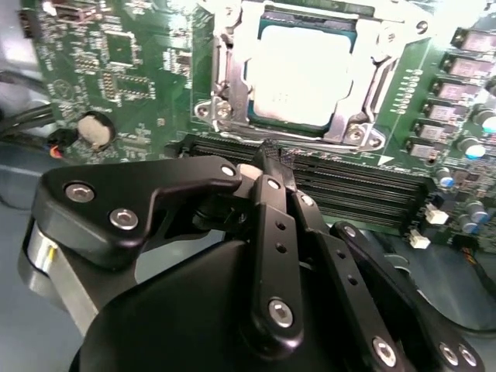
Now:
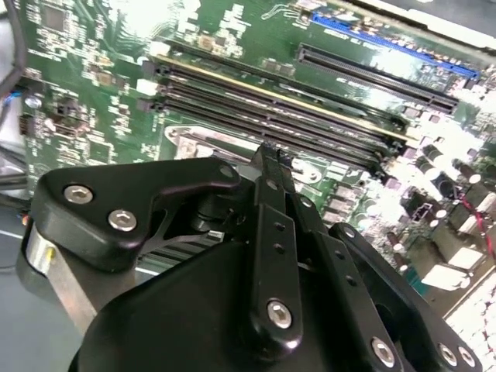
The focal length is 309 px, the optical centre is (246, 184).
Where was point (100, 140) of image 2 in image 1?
[117, 30]
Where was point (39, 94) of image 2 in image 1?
out of view
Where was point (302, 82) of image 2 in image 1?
out of view
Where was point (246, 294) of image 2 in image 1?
on the gripper
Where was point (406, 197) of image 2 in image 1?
out of view
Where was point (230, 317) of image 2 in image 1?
on the gripper
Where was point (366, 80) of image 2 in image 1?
out of view
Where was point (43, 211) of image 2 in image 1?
on the gripper
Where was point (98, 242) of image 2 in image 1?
on the gripper
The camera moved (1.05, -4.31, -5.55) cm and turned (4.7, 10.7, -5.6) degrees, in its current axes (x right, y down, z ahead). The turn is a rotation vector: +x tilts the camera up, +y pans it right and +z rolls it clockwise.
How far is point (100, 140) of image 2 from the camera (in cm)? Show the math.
Same point in image 1: (117, 30)
Lens distortion: small
Corrected for the turn = (117, 30) rotated by (-4.7, -10.7, 5.6) degrees = (66, 32)
Shift in y = 32 - 140 = -108 px
Pixels from centre = 32 - 184 = -152 px
Depth = (focal length * move down - pixels from centre * move ahead) / shift = (309 * (-4.31) - (-152) * (-5.55)) / (-108) = (-1331.79 - 843.6) / (-108) = -2175.39 / (-108) = 20.1 cm
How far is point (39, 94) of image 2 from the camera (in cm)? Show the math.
Same point in image 1: out of view, so can't triangulate
Depth by eye ≈ 18.6 cm
